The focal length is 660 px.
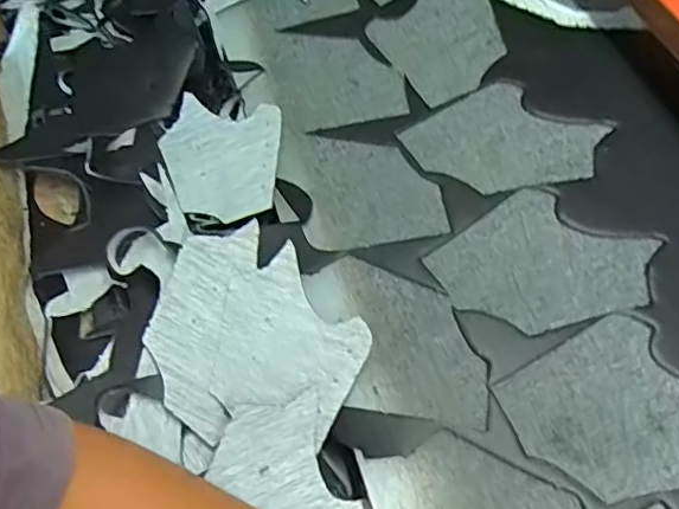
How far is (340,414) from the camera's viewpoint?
388mm

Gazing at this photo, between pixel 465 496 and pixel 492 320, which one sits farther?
pixel 492 320

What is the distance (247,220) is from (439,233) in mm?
131

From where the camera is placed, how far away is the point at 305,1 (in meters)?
0.57

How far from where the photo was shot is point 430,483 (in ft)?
1.20

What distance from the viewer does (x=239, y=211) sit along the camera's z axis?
1.544ft

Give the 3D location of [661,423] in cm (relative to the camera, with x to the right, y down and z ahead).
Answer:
(17.8, 9.3, 37.2)

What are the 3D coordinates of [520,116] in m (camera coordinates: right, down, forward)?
(0.134, -0.103, 0.496)

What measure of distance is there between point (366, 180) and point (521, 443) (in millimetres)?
208

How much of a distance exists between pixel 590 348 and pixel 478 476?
104 mm

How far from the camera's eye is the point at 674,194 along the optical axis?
1.461 ft

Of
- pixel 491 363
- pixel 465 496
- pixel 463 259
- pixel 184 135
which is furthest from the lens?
pixel 184 135

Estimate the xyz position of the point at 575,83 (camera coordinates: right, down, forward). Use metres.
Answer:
(0.175, -0.127, 0.499)

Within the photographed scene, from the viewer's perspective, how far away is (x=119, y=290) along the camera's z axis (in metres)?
0.46

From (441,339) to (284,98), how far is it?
0.762 ft

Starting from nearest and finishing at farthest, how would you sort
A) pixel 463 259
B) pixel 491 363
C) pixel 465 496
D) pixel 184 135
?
pixel 465 496
pixel 491 363
pixel 463 259
pixel 184 135

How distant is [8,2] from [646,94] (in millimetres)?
528

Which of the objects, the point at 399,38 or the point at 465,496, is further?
the point at 399,38

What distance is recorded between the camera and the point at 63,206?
50.1 centimetres

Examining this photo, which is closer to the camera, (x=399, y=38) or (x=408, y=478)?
(x=408, y=478)

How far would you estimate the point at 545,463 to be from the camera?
0.37 m

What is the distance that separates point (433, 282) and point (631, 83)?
0.709ft

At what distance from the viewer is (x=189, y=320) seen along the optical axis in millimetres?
427
